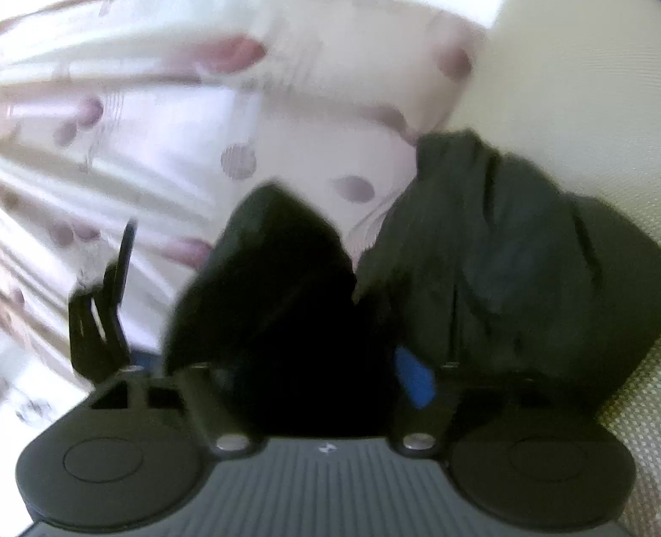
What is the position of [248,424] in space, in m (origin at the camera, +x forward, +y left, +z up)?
(0.061, 0.018, -0.033)

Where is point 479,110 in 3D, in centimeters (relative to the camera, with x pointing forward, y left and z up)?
(38.2, -21.5, 23.3)

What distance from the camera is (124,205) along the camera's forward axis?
0.620 m

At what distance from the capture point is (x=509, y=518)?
32 mm

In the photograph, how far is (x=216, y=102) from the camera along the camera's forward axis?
0.522 metres

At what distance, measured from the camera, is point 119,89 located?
0.509m

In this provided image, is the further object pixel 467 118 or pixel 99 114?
pixel 99 114

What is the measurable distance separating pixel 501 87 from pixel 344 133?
0.294 metres

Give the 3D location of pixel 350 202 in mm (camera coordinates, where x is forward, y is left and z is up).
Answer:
(619, -40, 131)

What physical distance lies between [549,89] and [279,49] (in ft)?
1.287

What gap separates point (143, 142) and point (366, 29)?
0.510 meters

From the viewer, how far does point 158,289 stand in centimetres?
79.7

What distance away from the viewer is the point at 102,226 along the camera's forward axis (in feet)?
2.117

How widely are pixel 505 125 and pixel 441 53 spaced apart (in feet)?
0.674

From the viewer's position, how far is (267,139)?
1.837 ft

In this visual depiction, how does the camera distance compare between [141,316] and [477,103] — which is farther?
[141,316]

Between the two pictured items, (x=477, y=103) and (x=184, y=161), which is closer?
(x=477, y=103)

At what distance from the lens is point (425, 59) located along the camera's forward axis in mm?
421

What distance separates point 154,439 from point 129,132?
0.745m

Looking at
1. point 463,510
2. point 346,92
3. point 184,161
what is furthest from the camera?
point 184,161

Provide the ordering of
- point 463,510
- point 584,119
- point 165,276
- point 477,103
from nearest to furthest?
point 463,510, point 584,119, point 477,103, point 165,276

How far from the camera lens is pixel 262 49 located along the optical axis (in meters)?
0.411

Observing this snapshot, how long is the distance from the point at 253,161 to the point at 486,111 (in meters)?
0.429
